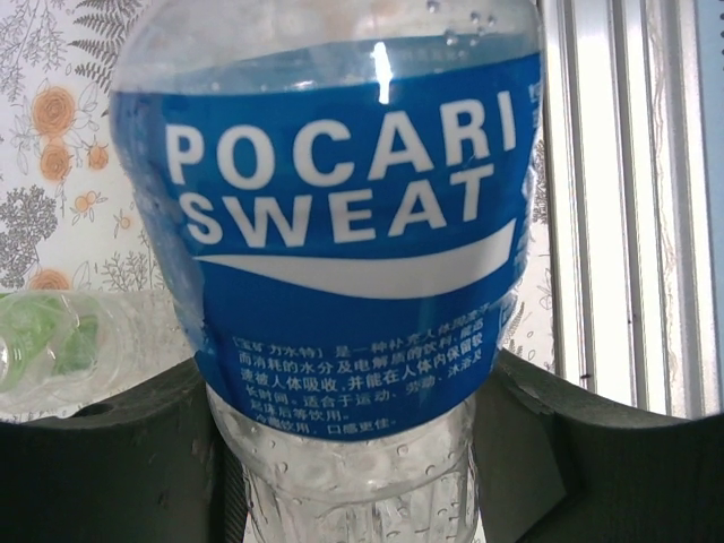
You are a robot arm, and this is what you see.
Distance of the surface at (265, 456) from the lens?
3.4 in
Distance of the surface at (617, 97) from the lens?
11.0 in
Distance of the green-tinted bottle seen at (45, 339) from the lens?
8.5 in
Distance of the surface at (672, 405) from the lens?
10.7 in
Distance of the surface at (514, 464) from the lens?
3.3 in
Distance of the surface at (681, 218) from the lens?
10.7 in
